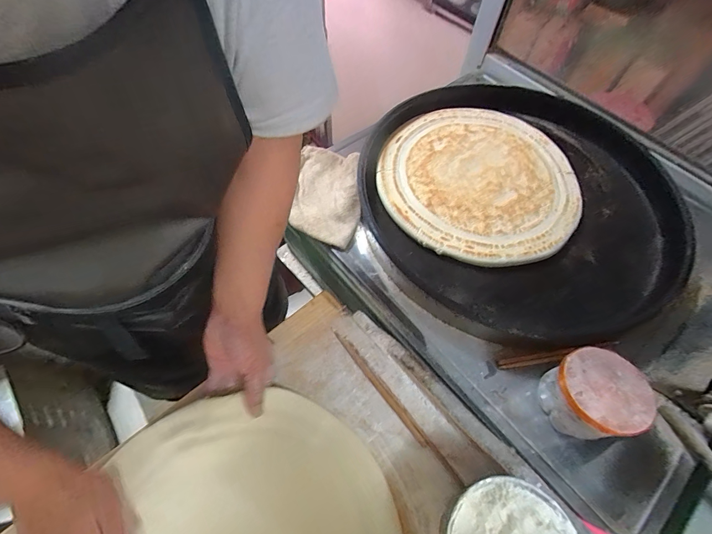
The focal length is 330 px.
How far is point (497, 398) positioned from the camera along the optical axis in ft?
1.521

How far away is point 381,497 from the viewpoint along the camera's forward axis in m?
0.398

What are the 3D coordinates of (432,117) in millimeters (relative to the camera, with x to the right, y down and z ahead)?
(161, -314, 695)

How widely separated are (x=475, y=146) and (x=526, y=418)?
491mm

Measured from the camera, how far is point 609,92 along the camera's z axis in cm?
191.8

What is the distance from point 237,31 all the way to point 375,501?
48.2 centimetres

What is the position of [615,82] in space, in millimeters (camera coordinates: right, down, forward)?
(1508, -1075, 1921)

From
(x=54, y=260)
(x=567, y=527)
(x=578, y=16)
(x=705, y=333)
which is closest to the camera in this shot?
(x=54, y=260)

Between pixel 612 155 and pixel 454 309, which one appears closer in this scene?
pixel 454 309

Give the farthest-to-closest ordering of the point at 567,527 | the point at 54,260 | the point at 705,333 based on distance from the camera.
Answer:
the point at 705,333 → the point at 567,527 → the point at 54,260

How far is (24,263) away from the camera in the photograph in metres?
0.257

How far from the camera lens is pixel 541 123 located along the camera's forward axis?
718 mm

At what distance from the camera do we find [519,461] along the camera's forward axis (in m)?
0.386

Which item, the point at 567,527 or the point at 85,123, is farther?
the point at 567,527

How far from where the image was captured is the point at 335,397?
0.457m

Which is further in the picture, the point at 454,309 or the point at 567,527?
the point at 454,309

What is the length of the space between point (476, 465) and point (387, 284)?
0.276m

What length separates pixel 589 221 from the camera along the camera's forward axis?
581 mm

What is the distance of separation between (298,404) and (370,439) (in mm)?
105

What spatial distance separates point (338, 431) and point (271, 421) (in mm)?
88

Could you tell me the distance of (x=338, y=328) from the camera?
50.3 centimetres

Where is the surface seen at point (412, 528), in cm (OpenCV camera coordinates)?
(6.6, 30.5, 38.8)

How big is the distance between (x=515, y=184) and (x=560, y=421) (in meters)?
0.398
